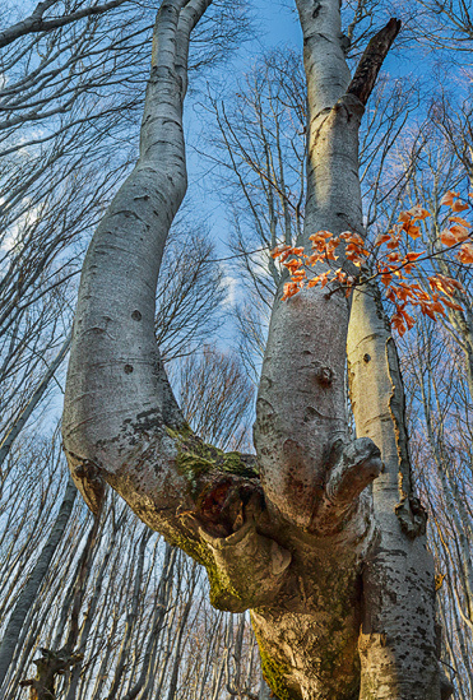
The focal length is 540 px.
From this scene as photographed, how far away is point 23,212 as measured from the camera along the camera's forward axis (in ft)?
32.3

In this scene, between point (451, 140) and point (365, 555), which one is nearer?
point (365, 555)

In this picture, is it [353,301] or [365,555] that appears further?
[353,301]

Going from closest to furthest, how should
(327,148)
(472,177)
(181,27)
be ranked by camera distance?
(327,148) → (181,27) → (472,177)

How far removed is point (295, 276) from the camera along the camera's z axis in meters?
2.37

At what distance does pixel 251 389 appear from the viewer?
1406 cm

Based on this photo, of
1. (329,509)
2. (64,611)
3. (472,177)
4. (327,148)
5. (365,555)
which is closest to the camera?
(329,509)

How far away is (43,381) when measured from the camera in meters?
10.8

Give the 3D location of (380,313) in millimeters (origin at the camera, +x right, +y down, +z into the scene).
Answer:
(839, -212, 3050)

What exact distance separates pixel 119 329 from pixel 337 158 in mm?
1524

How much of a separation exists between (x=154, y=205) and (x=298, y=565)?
1.73 metres

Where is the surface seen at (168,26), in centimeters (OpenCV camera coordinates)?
(-42, -216, 380)

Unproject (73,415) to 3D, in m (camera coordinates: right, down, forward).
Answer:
(-0.61, 0.25, 2.18)

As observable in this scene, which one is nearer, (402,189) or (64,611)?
(402,189)

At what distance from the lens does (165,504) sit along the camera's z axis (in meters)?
2.04

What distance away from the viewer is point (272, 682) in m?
2.65

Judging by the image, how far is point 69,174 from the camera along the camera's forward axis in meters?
10.0

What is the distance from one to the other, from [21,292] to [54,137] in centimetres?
254

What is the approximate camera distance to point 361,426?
2802 millimetres

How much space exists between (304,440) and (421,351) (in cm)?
1106

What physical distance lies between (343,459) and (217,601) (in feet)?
2.75

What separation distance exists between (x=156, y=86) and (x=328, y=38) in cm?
120

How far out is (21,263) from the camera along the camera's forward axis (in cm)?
920
